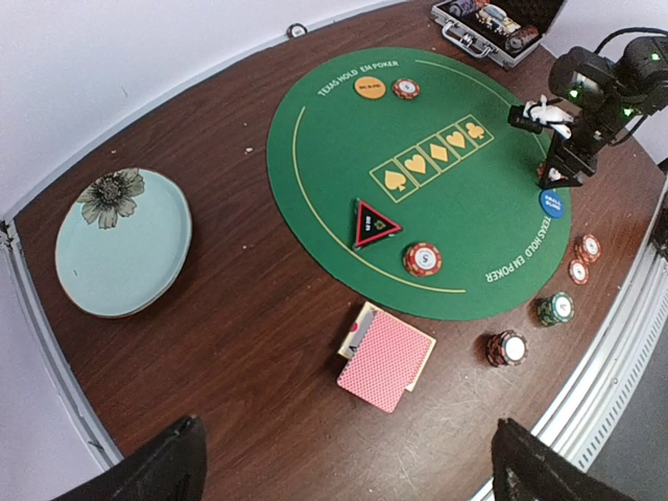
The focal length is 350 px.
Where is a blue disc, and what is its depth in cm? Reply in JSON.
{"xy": [550, 200], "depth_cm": 47.9}
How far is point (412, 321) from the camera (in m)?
0.40
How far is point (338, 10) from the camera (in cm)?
58.2
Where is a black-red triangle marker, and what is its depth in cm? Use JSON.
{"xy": [374, 227], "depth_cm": 42.0}
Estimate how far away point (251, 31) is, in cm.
50.9
